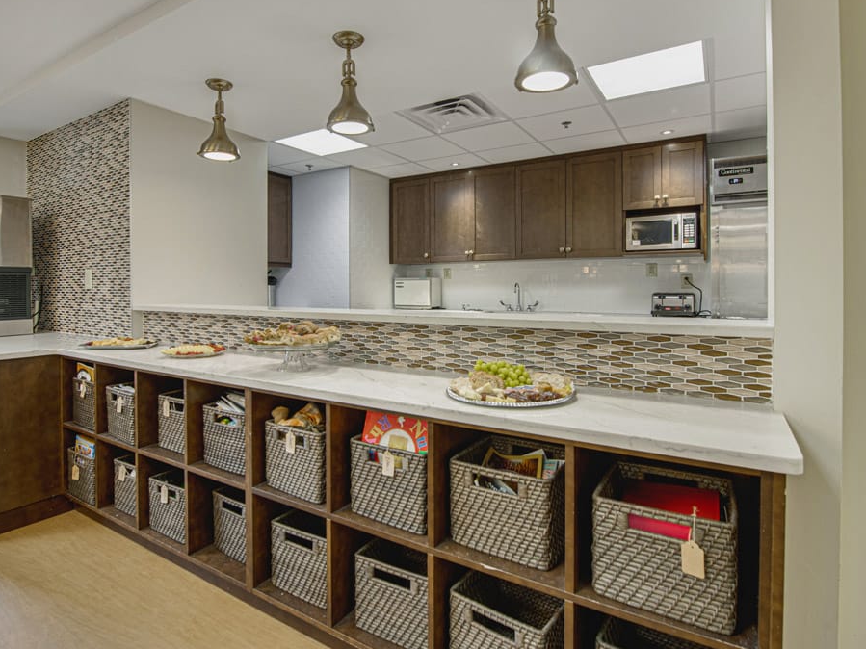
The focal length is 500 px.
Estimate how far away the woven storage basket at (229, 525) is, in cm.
207.6
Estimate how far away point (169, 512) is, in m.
2.25
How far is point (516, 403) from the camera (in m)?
1.38
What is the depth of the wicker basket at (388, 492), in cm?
157.6
